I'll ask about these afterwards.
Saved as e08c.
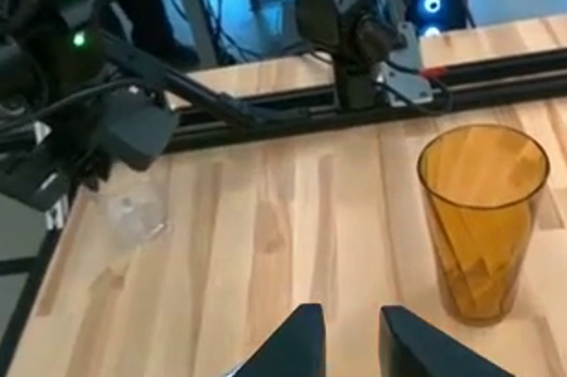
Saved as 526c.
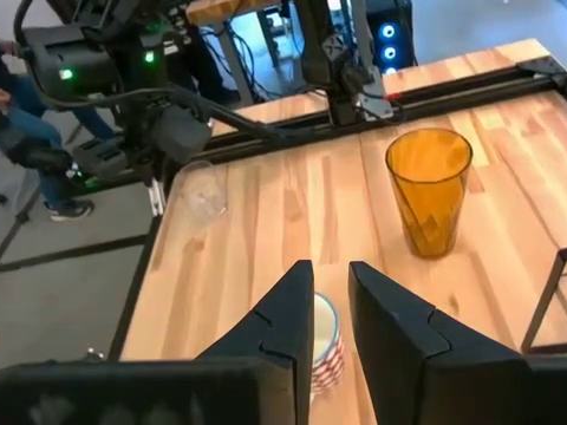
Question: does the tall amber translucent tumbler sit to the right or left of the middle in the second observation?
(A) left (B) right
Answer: B

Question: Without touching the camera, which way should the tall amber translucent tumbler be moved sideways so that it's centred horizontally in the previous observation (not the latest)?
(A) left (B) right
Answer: A

